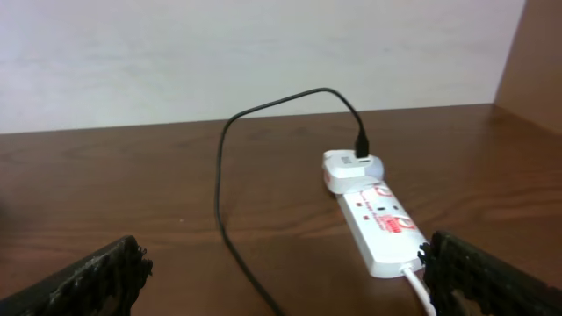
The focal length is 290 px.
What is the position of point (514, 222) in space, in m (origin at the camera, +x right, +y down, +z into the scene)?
(0.274, 0.076, 0.327)

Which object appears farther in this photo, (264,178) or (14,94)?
(14,94)

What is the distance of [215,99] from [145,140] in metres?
0.158

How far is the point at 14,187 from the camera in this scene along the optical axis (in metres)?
0.422

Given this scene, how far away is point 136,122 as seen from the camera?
596 mm

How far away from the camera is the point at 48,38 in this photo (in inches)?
19.84

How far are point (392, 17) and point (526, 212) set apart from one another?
0.401 metres

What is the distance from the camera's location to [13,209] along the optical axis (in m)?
0.379

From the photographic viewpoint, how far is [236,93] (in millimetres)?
585

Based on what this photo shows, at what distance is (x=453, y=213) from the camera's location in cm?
34.3

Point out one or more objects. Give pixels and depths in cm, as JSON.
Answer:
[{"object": "round white plug", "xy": [349, 167], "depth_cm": 33.5}, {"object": "brown panel", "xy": [536, 61], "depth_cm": 54.4}, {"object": "plain pale wall", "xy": [219, 53], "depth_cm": 54.3}]

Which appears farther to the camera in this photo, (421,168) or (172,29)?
(172,29)

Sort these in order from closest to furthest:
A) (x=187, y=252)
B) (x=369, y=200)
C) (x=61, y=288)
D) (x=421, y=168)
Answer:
1. (x=61, y=288)
2. (x=187, y=252)
3. (x=369, y=200)
4. (x=421, y=168)

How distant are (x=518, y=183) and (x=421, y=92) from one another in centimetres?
29.7

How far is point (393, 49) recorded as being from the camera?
0.575 meters

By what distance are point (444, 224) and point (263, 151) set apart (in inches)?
11.13

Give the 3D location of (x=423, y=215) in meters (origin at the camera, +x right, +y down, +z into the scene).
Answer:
(0.176, 0.071, 0.343)

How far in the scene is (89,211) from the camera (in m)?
0.369
